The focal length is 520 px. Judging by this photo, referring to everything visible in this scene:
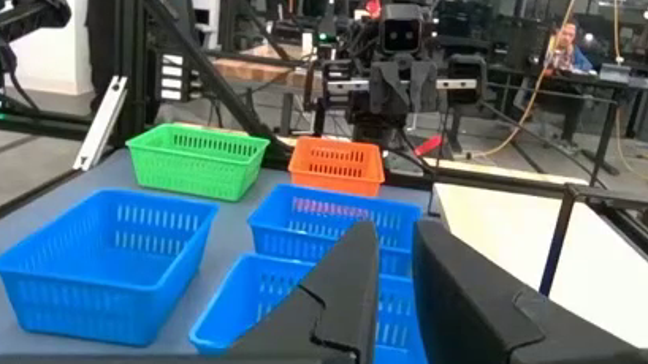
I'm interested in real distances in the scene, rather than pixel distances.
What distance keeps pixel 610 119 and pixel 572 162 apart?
22.70 inches

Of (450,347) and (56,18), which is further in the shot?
(56,18)

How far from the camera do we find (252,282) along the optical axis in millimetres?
396

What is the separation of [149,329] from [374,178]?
38.1cm

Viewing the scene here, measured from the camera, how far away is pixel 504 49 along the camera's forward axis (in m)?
3.841

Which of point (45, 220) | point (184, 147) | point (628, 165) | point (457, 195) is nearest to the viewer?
point (45, 220)

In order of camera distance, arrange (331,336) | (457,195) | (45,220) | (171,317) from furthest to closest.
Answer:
(457,195), (45,220), (171,317), (331,336)

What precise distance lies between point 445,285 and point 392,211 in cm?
46.0

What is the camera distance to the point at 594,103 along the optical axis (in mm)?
4072

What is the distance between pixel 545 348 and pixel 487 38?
15.041 feet

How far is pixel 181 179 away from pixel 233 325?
0.984 feet

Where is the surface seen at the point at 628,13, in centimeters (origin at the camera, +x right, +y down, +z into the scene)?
(261.0, -144.5, 417.1)

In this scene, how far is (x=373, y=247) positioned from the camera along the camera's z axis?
3.60 inches

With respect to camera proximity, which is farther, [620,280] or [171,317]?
[620,280]

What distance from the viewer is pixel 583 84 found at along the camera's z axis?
3.813m

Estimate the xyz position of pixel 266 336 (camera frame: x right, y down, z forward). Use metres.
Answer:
(-0.007, 0.019, 0.064)

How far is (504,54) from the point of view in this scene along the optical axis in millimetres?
3784

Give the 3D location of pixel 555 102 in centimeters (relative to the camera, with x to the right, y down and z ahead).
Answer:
(188.0, -64.9, 403.7)

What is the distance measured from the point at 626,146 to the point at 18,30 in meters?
4.663

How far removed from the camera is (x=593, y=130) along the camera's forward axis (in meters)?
4.184

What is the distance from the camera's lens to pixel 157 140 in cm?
68.5

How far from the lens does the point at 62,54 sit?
3.858 meters
